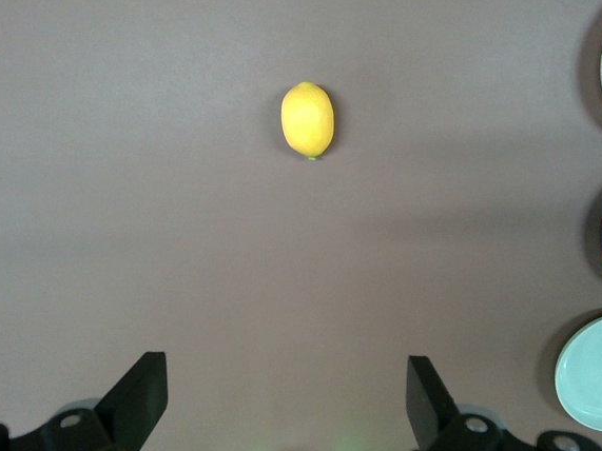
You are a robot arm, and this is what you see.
- How far forward until the jaws are level with the dimpled lemon?
- around 0.313 m
- Compute the x-y correction (end-effector frame, no approach) needed to point the gripper at the dimpled lemon.
- right: 0.002 m, up: 0.169 m
